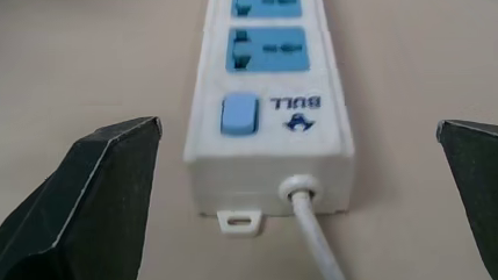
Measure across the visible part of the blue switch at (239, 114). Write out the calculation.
True span ≈ 1.2 cm
Opposite edges: (222, 114), (257, 114)
Span in the image = 257 − 222 = 35 px
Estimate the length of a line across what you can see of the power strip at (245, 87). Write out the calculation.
True span ≈ 6.0 cm
Opposite edges: (194, 98), (336, 68)
Span in the image = √((336 − 194)² + (98 − 68)²) = 145 px
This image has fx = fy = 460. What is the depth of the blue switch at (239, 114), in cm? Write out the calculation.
Depth = focal length × true span ÷ span in the image = 460 × 1.2 ÷ 35 = 15.8 cm
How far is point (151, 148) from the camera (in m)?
0.10
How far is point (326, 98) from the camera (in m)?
0.18
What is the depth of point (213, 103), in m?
0.17
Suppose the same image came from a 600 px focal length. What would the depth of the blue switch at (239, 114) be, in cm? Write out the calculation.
Depth = focal length × true span ÷ span in the image = 600 × 1.2 ÷ 35 = 20.6 cm
